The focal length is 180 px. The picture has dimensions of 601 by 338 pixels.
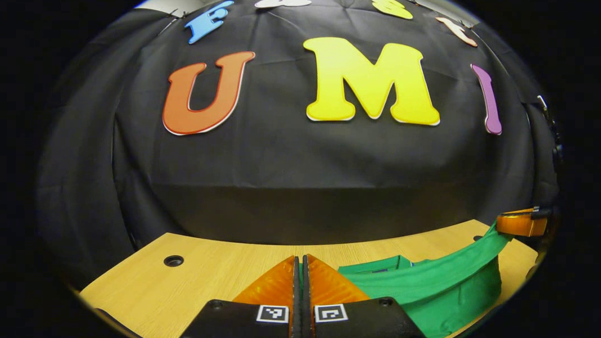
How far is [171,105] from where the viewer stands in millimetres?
395

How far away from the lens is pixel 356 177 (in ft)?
1.174

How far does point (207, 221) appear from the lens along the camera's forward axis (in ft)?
1.278

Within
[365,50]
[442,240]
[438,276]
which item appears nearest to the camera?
[438,276]

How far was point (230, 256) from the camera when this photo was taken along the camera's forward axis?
13.18 inches

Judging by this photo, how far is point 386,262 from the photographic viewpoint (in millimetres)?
296

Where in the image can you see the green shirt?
(440, 296)

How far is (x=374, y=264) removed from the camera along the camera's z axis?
0.297 metres

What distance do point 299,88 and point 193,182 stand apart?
35.1 cm

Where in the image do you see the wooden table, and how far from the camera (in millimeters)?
[198, 280], 234 millimeters

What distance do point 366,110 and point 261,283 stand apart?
0.394 m

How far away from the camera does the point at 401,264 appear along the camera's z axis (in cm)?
27.1

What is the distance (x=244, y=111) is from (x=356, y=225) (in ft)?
1.288

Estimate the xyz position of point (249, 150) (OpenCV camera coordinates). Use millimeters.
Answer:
(-110, -47, 376)

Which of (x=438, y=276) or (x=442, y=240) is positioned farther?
(x=442, y=240)

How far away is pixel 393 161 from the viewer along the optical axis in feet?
1.151

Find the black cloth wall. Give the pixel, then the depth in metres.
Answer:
(304, 167), 0.366 metres

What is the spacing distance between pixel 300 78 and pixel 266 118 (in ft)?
0.448

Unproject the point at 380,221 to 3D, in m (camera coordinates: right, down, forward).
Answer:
(0.186, 0.135, 0.373)

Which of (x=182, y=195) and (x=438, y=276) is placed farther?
(x=182, y=195)
